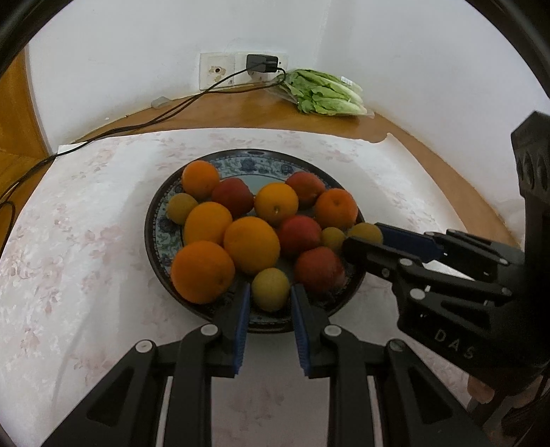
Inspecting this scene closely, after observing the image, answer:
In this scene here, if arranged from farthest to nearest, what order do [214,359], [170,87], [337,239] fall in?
[170,87] > [337,239] > [214,359]

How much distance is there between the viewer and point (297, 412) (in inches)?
3.63

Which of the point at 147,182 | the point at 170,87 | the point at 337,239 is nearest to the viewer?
the point at 337,239

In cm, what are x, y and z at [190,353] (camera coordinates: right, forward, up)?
(-3.0, 6.2, -4.5)

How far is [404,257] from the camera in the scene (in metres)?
0.103

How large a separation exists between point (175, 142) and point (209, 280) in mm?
223

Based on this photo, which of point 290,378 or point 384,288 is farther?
point 384,288

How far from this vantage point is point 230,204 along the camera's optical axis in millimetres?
151

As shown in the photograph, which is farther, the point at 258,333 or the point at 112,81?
the point at 112,81

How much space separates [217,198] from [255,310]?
0.268 feet

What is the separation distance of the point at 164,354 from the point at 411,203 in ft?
0.981

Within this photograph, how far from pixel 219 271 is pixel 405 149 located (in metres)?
0.365

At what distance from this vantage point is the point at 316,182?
0.585 feet

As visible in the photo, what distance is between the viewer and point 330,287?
12.3 cm

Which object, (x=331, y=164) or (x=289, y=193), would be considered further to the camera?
(x=331, y=164)

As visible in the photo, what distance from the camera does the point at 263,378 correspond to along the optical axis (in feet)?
0.343

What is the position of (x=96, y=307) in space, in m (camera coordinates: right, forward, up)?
(-0.125, 0.104, -0.058)

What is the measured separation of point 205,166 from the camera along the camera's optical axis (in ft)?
0.535

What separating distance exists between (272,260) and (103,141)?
315 millimetres

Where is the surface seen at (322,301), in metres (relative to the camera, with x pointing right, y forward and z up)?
(0.031, 0.129, -0.049)

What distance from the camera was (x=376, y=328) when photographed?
0.449 ft

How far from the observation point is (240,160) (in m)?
0.211

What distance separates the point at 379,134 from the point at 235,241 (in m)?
0.438
